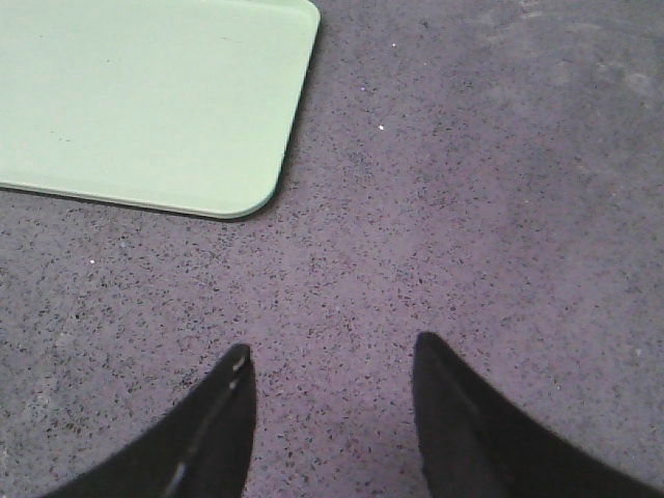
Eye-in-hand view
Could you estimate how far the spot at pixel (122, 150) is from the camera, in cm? 38.7 centimetres
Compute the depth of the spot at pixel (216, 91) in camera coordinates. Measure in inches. 16.8 inches
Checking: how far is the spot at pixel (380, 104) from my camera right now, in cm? 43.1 centimetres
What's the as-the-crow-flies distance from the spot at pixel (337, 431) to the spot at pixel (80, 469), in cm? 13.4 centimetres
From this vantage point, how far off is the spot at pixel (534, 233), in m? 0.362 metres
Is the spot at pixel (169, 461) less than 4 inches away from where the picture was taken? Yes
